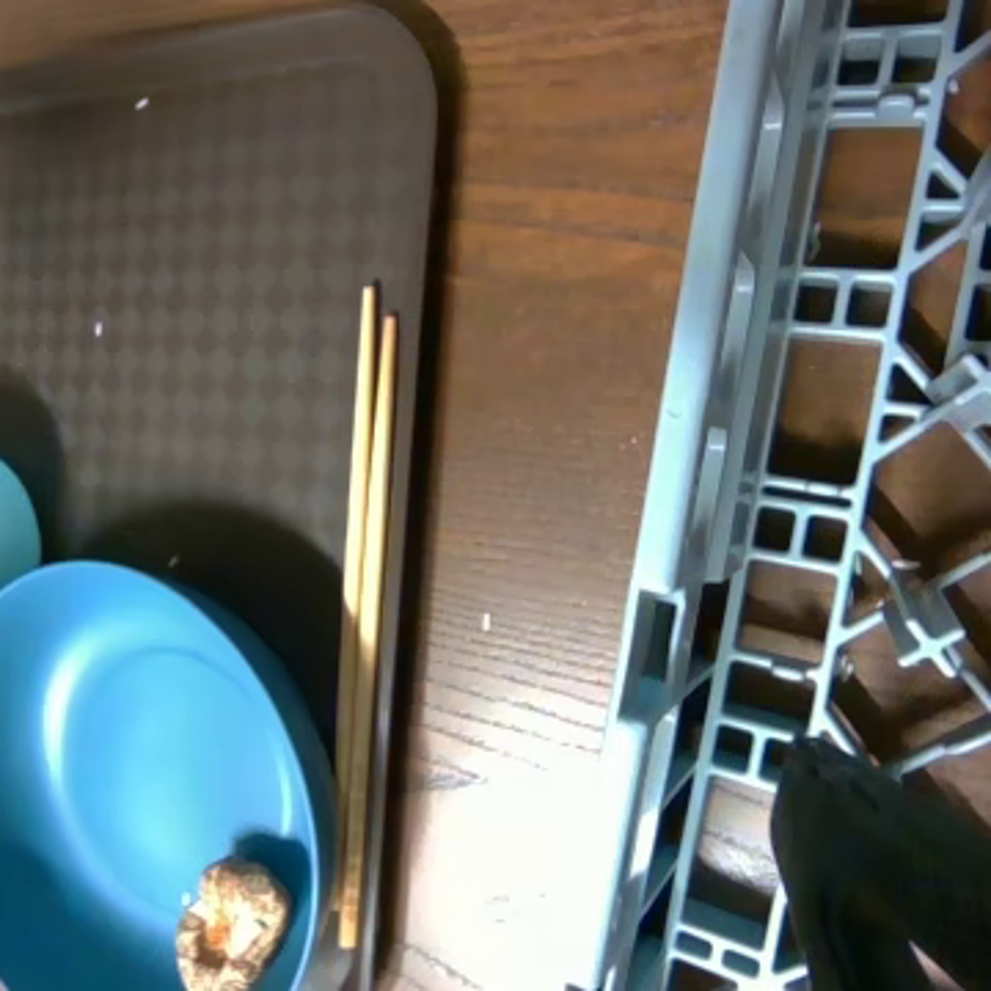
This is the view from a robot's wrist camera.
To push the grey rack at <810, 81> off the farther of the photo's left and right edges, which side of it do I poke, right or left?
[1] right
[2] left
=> [1] right
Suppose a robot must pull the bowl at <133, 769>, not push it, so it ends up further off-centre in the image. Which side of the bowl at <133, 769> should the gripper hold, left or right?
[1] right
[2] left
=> [2] left
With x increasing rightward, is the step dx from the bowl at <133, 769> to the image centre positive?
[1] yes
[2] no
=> [1] yes
